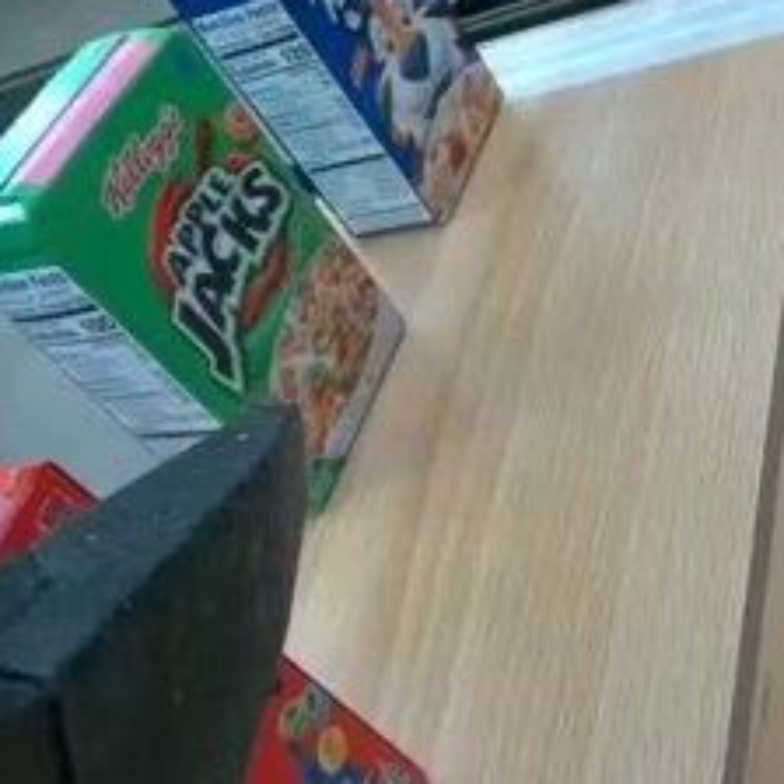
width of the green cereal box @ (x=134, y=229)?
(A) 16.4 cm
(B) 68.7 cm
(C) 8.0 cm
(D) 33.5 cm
(C)

